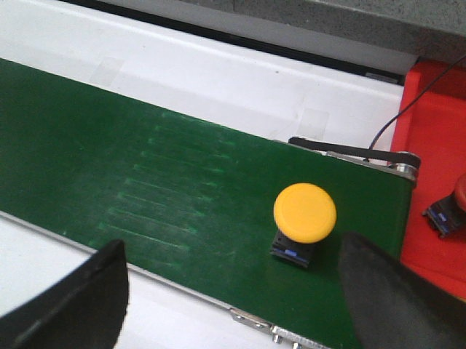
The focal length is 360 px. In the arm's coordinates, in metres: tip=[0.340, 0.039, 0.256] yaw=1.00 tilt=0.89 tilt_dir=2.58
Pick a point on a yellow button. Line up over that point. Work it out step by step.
Yellow button: pixel (304, 211)
Going straight down, the gripper lands at: (245, 336)
Error right in the picture ≈ 0.042 m
Error up in the picture ≈ 0.061 m
Picture right, in the arm's axes = (cos(yaw), sin(yaw)) = (cos(1.00), sin(1.00)) = (0.540, 0.841)
Picture up, in the arm's axes = (-sin(yaw), cos(yaw)) = (-0.841, 0.540)
Move = error right * picture right + error up * picture up = 0.042 * (0.540, 0.841) + 0.061 * (-0.841, 0.540) = (-0.029, 0.068) m
Goal = tip + move = (0.340, 0.039) + (-0.029, 0.068) = (0.311, 0.107) m
Distance to move = sqrt((-0.029)^2 + 0.068^2) = 0.074 m
Lined up already (within 0.02 m)? 0.074 >= 0.02, so no
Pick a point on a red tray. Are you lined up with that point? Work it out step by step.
Red tray: pixel (431, 130)
Going straight down, the gripper lands at: (245, 336)
Error right in the picture ≈ 0.213 m
Error up in the picture ≈ 0.203 m
Picture right, in the arm's axes = (cos(yaw), sin(yaw)) = (cos(1.00), sin(1.00)) = (0.540, 0.841)
Picture up, in the arm's axes = (-sin(yaw), cos(yaw)) = (-0.841, 0.540)
Move = error right * picture right + error up * picture up = 0.213 * (0.540, 0.841) + 0.203 * (-0.841, 0.540) = (-0.056, 0.289) m
Goal = tip + move = (0.340, 0.039) + (-0.056, 0.289) = (0.284, 0.328) m
Distance to move = sqrt((-0.056)^2 + 0.289^2) = 0.294 m
Lined up (within 0.02 m)? 0.294 >= 0.02, so no
